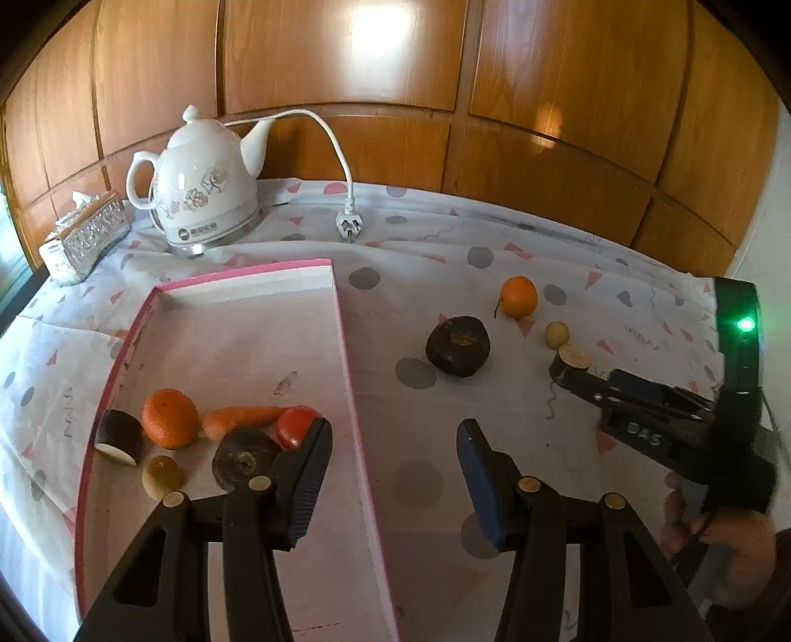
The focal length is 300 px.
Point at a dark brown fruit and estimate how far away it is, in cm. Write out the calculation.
Location: (457, 346)
Edges: (435, 328), (485, 361)
Apparent span = sqrt((485 - 435)^2 + (361 - 328)^2) = 60 px
True span ≈ 4.5 cm
Distance = focal length * true span / apparent span = 300 * 4.5 / 60 = 22.5 cm
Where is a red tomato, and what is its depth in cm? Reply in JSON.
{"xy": [292, 424], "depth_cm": 15.6}
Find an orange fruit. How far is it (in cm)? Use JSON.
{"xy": [171, 422], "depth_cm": 13.9}
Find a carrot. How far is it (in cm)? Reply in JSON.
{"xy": [218, 422], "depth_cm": 15.4}
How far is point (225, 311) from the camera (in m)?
0.247
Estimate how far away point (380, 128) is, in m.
0.367
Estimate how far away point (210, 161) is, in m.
0.264
